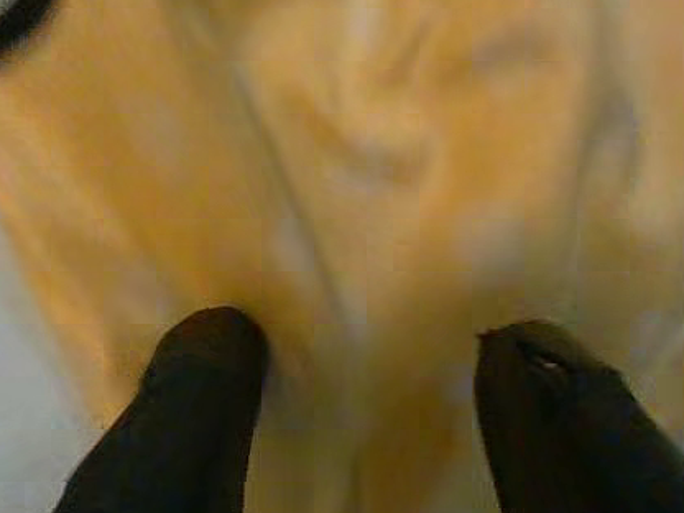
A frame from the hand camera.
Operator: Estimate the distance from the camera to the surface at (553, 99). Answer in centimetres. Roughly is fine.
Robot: About 10cm.
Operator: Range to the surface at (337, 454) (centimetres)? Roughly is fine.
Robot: About 11cm.
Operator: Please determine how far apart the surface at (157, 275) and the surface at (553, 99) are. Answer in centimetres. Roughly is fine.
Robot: About 6cm.
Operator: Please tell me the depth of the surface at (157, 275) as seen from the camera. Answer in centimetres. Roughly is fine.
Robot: About 10cm.
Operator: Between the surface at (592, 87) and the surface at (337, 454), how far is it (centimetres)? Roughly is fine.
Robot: About 7cm.
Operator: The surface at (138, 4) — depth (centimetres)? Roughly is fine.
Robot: About 9cm.
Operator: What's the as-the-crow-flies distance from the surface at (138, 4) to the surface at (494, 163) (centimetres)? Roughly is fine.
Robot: About 5cm.
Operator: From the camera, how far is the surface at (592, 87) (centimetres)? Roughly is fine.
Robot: About 10cm.
